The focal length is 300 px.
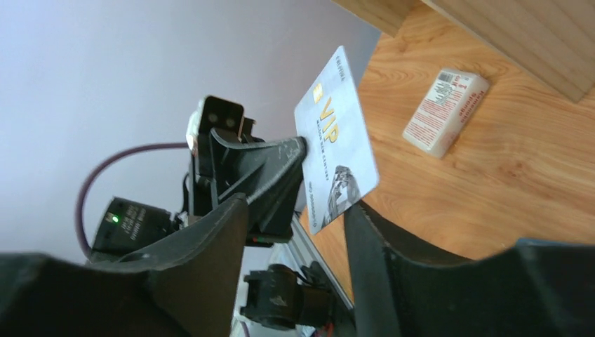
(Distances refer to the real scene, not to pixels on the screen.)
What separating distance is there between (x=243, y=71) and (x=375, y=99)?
0.935ft

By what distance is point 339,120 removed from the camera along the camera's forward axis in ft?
0.471

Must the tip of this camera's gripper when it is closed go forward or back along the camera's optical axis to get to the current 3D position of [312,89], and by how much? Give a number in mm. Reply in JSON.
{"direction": "forward", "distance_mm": 25}

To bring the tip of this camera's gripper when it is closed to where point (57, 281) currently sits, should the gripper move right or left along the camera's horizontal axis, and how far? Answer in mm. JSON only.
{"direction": "left", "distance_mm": 20}

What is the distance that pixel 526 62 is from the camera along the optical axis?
251 mm

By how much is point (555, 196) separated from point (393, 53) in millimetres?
403

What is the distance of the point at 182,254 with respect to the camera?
7.4cm

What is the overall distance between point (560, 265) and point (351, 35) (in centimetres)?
73.4

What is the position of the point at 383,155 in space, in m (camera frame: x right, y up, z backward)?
(0.153, 0.020, -0.518)

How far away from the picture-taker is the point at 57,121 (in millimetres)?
572

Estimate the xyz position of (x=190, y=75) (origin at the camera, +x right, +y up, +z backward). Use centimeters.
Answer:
(-21.4, 18.8, -61.8)

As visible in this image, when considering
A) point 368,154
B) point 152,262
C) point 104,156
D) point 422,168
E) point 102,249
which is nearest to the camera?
point 152,262

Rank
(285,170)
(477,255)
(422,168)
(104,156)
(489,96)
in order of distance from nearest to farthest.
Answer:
(285,170), (477,255), (489,96), (422,168), (104,156)

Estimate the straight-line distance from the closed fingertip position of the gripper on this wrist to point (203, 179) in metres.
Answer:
0.107

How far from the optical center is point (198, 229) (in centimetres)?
9.3

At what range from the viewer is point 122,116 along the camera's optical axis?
0.603 metres

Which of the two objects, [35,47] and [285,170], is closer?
[285,170]

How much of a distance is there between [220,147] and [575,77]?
1.037ft

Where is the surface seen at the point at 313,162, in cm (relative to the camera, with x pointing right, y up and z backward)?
(1.0, 0.2, -15.7)

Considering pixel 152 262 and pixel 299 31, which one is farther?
pixel 299 31

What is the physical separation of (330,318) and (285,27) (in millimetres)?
571

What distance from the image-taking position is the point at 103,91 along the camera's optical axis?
58.0 cm

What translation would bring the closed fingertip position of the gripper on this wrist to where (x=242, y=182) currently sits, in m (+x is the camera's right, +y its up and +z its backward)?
(-0.029, 0.008, -0.055)

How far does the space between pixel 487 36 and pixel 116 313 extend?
0.289m

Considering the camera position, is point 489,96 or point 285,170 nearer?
point 285,170

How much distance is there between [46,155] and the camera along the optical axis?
23.08 inches

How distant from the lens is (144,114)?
0.615 m
